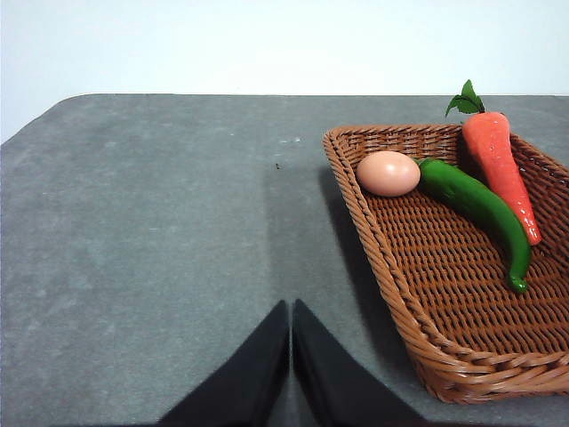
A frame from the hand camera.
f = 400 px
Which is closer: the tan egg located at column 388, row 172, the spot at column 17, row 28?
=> The tan egg located at column 388, row 172, I think.
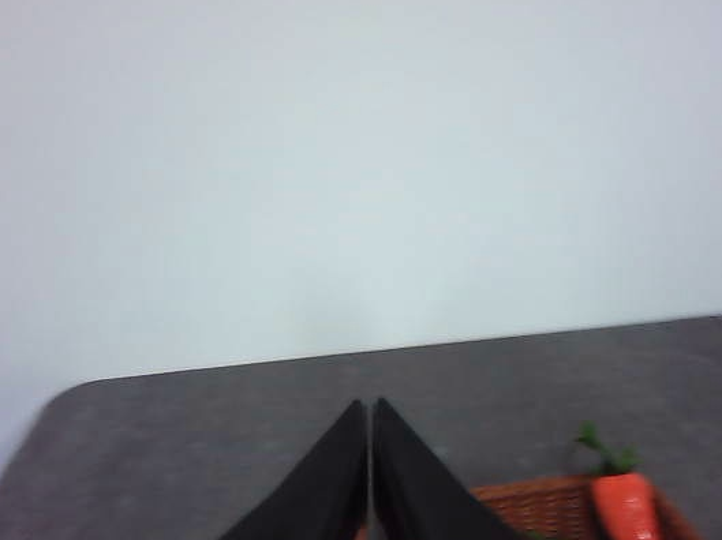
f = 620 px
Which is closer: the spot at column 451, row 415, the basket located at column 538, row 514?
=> The basket located at column 538, row 514, I think.
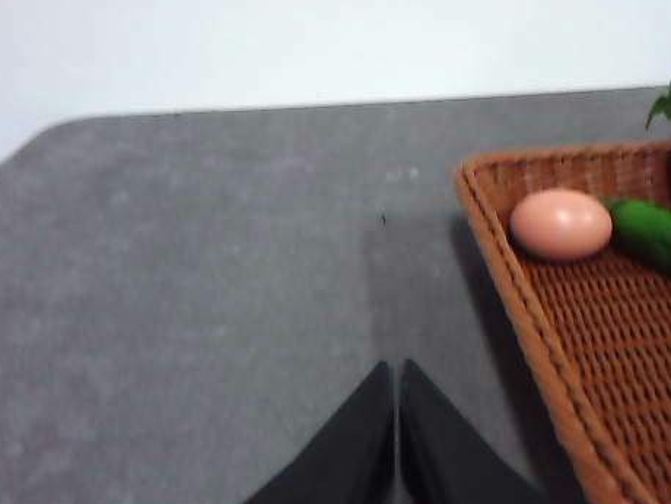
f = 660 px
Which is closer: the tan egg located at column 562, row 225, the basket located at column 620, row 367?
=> The basket, I think.
